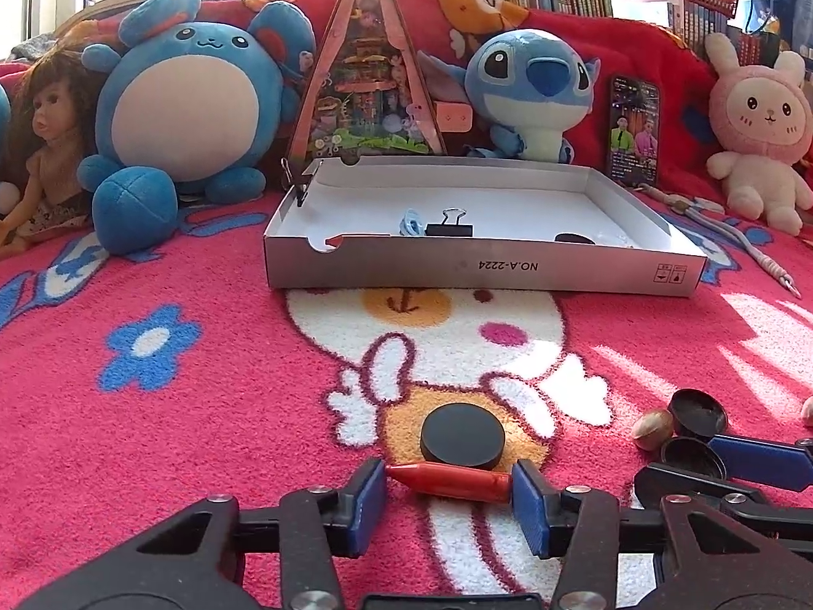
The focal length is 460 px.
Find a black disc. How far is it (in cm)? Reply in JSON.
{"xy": [462, 436], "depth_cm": 17.5}
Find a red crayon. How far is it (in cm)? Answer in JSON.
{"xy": [451, 480], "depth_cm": 15.5}
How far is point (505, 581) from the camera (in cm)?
13.4
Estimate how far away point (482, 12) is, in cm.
43.9
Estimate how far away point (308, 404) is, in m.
0.193
